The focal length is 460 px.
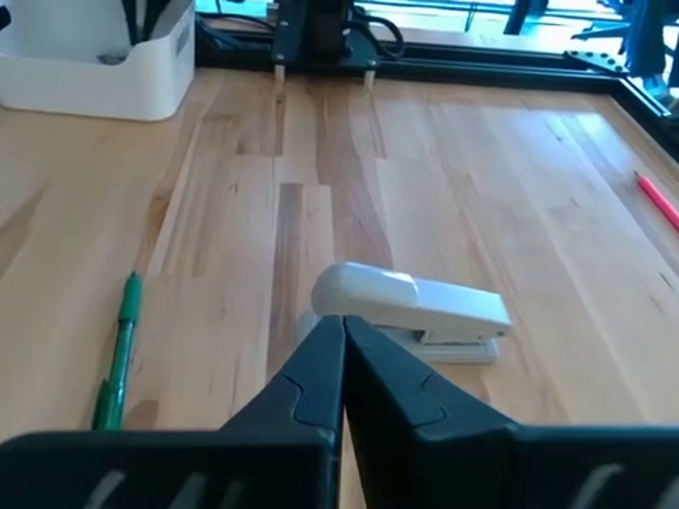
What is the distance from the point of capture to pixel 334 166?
1.398 feet

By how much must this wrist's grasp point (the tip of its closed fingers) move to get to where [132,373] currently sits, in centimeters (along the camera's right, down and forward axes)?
(-12.2, 5.0, 14.6)

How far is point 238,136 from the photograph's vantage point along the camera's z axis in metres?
0.442

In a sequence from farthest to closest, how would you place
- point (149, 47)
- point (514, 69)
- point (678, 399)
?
point (514, 69)
point (149, 47)
point (678, 399)

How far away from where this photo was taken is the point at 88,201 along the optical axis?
0.352 meters

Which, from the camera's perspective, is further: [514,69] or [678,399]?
[514,69]

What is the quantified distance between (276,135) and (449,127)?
0.186 meters

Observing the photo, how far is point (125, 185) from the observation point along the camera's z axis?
37.1 centimetres

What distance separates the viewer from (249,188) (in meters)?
0.388

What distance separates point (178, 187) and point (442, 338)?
24.4 cm

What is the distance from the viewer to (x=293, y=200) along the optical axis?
15.12 inches

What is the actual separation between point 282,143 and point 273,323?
0.699ft

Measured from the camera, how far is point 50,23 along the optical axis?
0.475 metres

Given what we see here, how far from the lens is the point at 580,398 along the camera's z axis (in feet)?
0.937

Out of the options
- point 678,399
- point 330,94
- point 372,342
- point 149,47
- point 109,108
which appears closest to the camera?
point 372,342

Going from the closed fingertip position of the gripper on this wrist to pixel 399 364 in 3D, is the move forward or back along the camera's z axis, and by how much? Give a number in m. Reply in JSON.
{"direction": "back", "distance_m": 0.030}

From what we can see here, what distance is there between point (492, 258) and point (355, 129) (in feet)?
0.661

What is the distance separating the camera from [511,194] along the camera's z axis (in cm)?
42.7

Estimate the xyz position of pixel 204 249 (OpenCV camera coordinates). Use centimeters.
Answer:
(-10.0, -0.4, 33.2)

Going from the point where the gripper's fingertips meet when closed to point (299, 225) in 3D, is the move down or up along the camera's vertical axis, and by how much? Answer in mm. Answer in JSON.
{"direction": "up", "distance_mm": 42}

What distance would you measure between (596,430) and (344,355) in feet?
0.162

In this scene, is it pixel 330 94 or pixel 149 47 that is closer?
pixel 149 47

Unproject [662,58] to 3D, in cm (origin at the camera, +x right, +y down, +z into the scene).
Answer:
(180.4, -110.0, 271.0)

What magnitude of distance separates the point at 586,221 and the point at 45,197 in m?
0.452

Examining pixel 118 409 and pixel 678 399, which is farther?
pixel 678 399

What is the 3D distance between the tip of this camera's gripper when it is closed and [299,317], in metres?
0.194

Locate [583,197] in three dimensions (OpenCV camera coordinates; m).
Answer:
(0.221, -0.052, 0.436)
